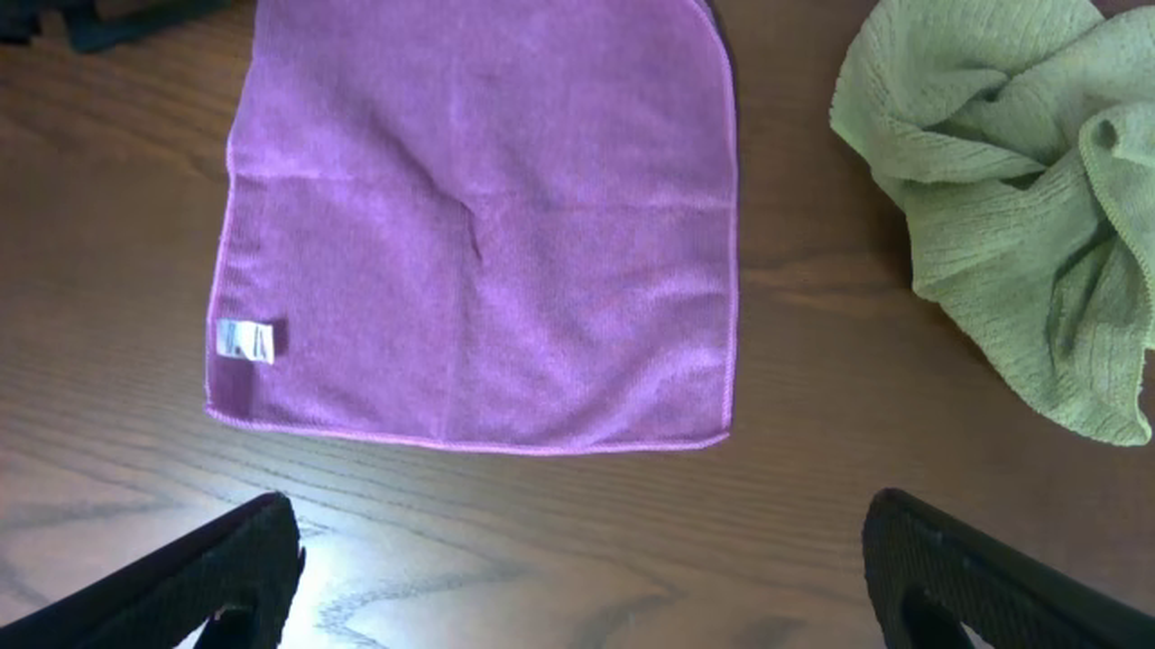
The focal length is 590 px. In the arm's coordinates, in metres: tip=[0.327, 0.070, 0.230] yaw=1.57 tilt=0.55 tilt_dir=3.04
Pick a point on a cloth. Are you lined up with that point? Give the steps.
Cloth: pixel (479, 271)
Spot straight below the gripper: (546, 433)
Gap right in the image ≈ -0.040 m
Gap up in the image ≈ 0.092 m
Image right, in the arm's axes = (cos(yaw), sin(yaw)) = (cos(1.57), sin(1.57)) = (0.001, 1.000)
Image up, in the arm's axes = (-sin(yaw), cos(yaw)) = (-1.000, 0.001)
Move = gap right · image right + gap up · image up = -0.040 · (0.001, 1.000) + 0.092 · (-1.000, 0.001) = (-0.092, -0.040) m
New position = tip + move = (0.327, 0.070) + (-0.092, -0.040) = (0.235, 0.030) m
Length of the move = √((-0.092)² + (-0.040)²) = 0.100 m
Lined up (within 0.02 m)? 0.100 ≥ 0.02, so no
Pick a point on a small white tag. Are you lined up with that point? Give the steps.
Small white tag: pixel (242, 336)
Spot straight below the gripper: (546, 433)
Gap right in the image ≈ -0.172 m
Gap up in the image ≈ 0.053 m
Image right, in the arm's axes = (cos(yaw), sin(yaw)) = (cos(1.57), sin(1.57)) = (0.001, 1.000)
Image up, in the arm's axes = (-sin(yaw), cos(yaw)) = (-1.000, 0.001)
Move = gap right · image right + gap up · image up = -0.172 · (0.001, 1.000) + 0.053 · (-1.000, 0.001) = (-0.053, -0.172) m
New position = tip + move = (0.327, 0.070) + (-0.053, -0.172) = (0.274, -0.102) m
Length of the move = √((-0.053)² + (-0.172)²) = 0.180 m
Lined up (within 0.02 m)? 0.180 ≥ 0.02, so no
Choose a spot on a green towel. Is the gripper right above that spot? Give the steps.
Green towel: pixel (993, 110)
Spot straight below the gripper: (546, 433)
Gap right in the image ≈ 0.249 m
Gap up in the image ≈ 0.183 m
Image right, in the arm's axes = (cos(yaw), sin(yaw)) = (cos(1.57), sin(1.57)) = (0.001, 1.000)
Image up, in the arm's axes = (-sin(yaw), cos(yaw)) = (-1.000, 0.001)
Move = gap right · image right + gap up · image up = 0.249 · (0.001, 1.000) + 0.183 · (-1.000, 0.001) = (-0.183, 0.249) m
New position = tip + move = (0.327, 0.070) + (-0.183, 0.249) = (0.144, 0.319) m
Length of the move = √((-0.183)² + 0.249²) = 0.309 m
Lined up (within 0.02 m)? 0.309 ≥ 0.02, so no
